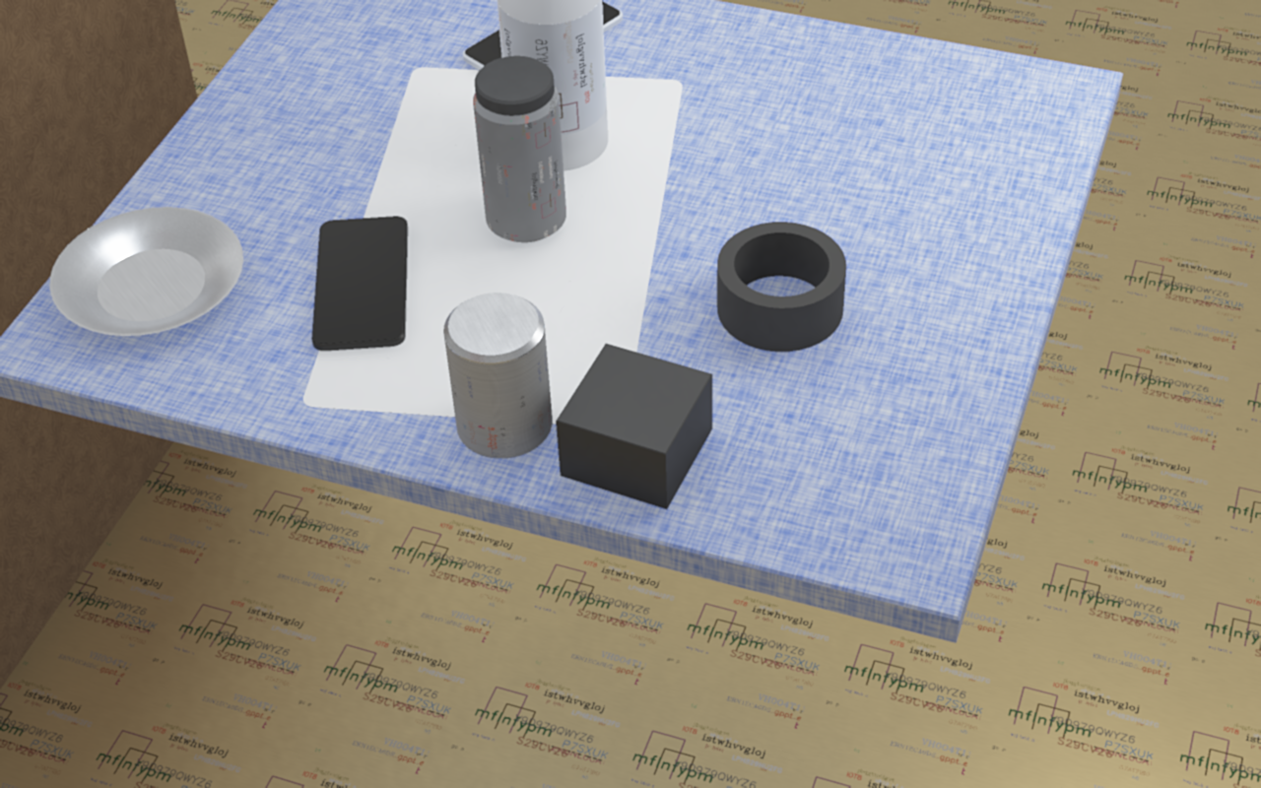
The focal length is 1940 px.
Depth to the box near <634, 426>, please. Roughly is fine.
5 ft
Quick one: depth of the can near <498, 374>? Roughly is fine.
5 ft
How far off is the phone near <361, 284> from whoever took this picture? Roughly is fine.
5 ft
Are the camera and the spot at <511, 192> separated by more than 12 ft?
no
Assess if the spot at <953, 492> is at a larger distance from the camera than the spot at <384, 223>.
no
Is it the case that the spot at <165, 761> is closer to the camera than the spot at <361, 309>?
no
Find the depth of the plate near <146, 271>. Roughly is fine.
5 ft
